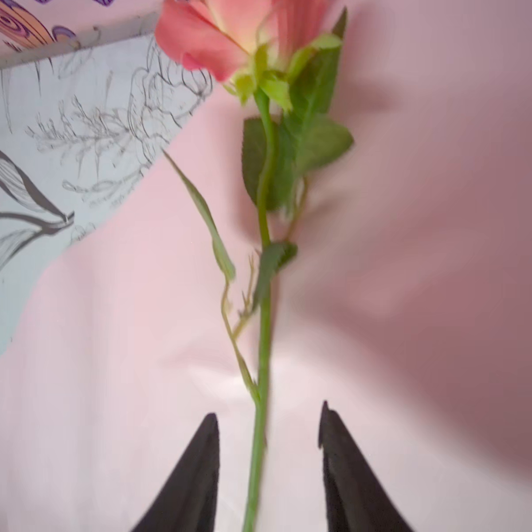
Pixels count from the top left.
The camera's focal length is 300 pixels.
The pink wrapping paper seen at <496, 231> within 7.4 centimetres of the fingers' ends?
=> No
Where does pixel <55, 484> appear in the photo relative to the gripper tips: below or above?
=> Below
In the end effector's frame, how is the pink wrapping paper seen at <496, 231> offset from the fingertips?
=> Right 8.7 centimetres, up 4.6 centimetres, forward 4.2 centimetres
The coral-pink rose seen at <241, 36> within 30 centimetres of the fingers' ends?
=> Yes
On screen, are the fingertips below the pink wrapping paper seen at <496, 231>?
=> Yes
